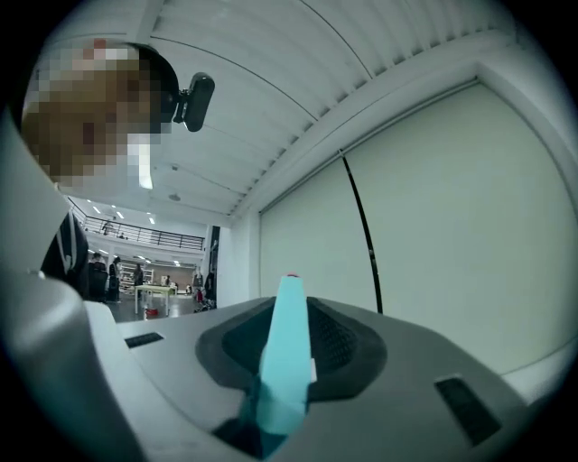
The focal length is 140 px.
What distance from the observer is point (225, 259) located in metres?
3.24

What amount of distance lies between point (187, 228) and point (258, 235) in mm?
4808

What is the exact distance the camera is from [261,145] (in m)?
1.53

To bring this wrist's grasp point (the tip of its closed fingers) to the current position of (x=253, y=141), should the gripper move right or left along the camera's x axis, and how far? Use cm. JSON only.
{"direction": "left", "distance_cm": 47.1}

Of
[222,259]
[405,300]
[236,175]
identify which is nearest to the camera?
[405,300]

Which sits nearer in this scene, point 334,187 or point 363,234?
point 363,234

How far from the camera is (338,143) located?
1.22 meters

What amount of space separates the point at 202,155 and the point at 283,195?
4.160 ft

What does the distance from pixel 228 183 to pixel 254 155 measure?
0.76 m

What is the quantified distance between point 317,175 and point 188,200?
2571 millimetres

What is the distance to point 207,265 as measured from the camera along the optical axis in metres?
4.81

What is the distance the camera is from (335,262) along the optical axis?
3.890ft

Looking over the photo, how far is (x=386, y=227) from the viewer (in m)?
0.90

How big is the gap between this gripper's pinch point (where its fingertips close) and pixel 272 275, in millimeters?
1933

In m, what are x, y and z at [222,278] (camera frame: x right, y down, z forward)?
(-1.864, 1.271, 3.291)

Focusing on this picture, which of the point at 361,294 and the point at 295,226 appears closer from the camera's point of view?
the point at 361,294

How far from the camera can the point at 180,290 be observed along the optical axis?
4.49 meters

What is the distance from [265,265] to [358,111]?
2247 millimetres

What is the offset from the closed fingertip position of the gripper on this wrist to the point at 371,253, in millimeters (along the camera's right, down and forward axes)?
(617, 119, 849)

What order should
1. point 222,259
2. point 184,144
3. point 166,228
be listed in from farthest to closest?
1. point 166,228
2. point 222,259
3. point 184,144

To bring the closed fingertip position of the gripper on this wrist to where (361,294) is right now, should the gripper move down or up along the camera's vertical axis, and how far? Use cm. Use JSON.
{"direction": "down", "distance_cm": 45.1}

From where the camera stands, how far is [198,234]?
5.25 metres

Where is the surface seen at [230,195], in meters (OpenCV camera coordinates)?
(-1.175, -0.679, 2.415)

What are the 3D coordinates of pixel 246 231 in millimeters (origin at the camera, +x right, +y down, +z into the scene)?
(-853, 10, 2426)

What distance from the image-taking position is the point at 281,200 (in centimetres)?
203.2

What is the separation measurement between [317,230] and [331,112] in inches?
49.56

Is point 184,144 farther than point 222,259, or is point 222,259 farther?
point 222,259
